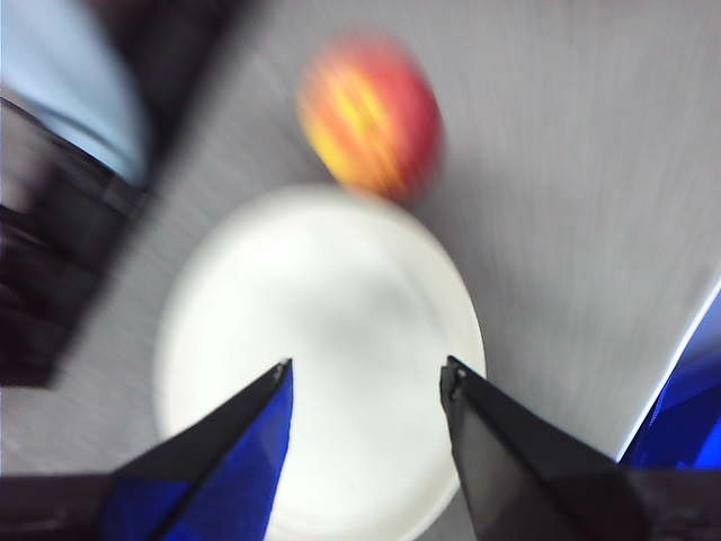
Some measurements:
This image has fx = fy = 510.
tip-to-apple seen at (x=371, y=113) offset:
0 cm right, 6 cm up, 15 cm forward
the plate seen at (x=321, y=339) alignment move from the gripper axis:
3 cm left, 8 cm down
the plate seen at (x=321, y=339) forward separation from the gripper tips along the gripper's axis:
17 cm
